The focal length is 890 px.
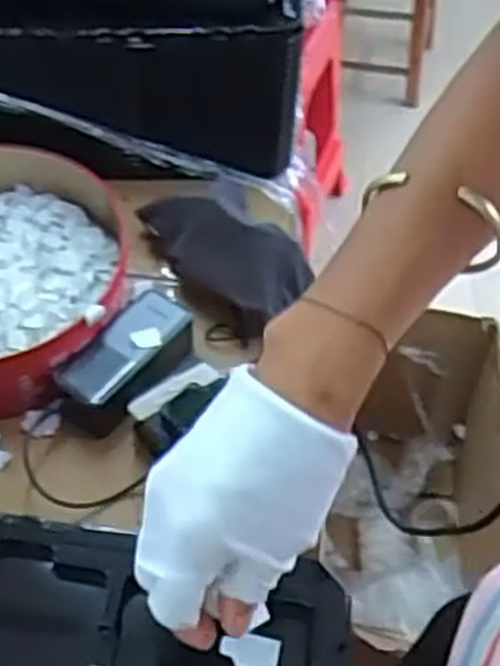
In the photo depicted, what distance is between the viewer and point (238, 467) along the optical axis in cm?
37.8

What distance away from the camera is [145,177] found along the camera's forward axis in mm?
902

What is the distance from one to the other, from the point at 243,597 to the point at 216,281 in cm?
40.9

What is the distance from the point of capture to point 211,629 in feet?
1.419

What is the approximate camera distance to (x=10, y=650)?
1.422 feet

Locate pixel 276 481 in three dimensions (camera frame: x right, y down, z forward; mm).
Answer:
(10, 63, 380)

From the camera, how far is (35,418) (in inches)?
28.81

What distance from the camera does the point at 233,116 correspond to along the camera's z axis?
88.0 cm

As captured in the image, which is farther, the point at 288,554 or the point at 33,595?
the point at 33,595

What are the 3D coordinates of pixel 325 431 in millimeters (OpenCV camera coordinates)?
(31, 42, 385)

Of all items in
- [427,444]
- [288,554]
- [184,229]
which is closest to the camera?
[288,554]

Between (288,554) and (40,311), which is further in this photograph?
(40,311)

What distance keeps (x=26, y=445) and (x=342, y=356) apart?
1.362 ft

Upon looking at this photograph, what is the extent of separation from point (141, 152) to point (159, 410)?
30.3 centimetres

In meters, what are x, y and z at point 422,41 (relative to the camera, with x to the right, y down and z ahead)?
(0.392, -0.679, 2.157)

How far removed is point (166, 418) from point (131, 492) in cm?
6.8

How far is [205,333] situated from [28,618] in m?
0.398

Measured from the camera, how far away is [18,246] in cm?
84.1

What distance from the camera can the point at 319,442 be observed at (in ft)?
1.255

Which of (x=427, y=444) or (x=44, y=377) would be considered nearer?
(x=44, y=377)

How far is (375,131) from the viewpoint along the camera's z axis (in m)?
2.046

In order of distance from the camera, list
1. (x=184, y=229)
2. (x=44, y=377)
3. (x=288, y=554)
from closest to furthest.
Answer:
(x=288, y=554)
(x=44, y=377)
(x=184, y=229)

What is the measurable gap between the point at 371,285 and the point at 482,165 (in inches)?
2.69
